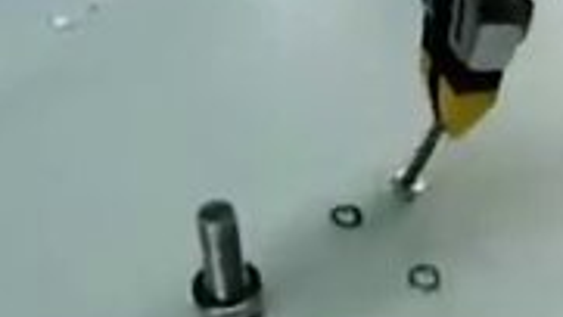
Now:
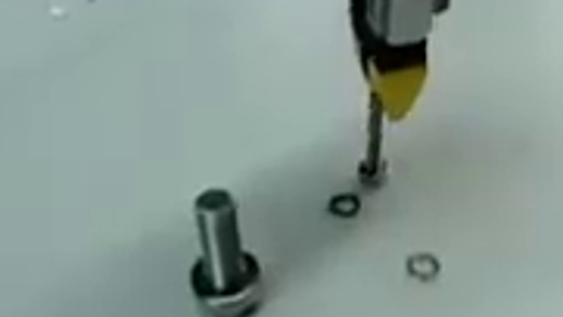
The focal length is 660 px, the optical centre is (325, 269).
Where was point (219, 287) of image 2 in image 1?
[220, 298]
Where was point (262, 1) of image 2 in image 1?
[265, 13]
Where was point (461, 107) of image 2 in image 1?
hidden
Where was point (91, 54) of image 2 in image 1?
[95, 65]
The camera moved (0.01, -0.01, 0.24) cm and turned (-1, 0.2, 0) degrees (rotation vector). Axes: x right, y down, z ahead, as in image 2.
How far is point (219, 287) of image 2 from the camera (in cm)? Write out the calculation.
In image 1: (220, 298)
Lens distortion: small
Without the rotation = (220, 298) rotated by (1, -0.2, 0) degrees = (218, 286)
Shift in x = 218 - 219 = -1 px, too small to triangulate
Depth by eye ~ 31.9 cm
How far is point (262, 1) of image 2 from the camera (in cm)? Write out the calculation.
In image 1: (265, 13)
Lens distortion: too large to triangulate
Depth by eye ~ 57.7 cm
